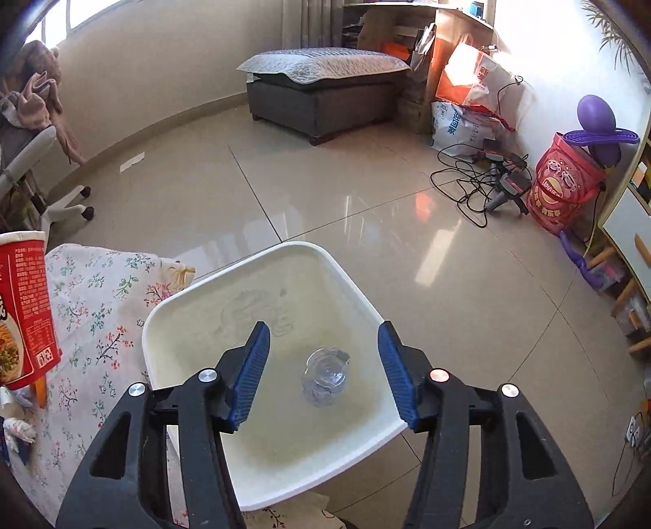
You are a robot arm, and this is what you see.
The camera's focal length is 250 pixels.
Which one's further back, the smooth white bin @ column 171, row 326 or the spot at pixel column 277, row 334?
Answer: the spot at pixel column 277, row 334
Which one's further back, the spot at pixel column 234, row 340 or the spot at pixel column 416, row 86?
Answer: the spot at pixel column 416, row 86
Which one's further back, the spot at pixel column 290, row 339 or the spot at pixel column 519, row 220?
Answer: the spot at pixel column 519, row 220
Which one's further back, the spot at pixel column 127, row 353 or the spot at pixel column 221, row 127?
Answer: the spot at pixel column 221, row 127
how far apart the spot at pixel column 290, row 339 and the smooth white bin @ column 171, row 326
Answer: 20.2 cm
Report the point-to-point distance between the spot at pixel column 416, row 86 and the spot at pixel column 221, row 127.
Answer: 102.7 cm
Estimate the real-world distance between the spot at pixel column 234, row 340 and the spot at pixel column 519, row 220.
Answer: 96.2 cm
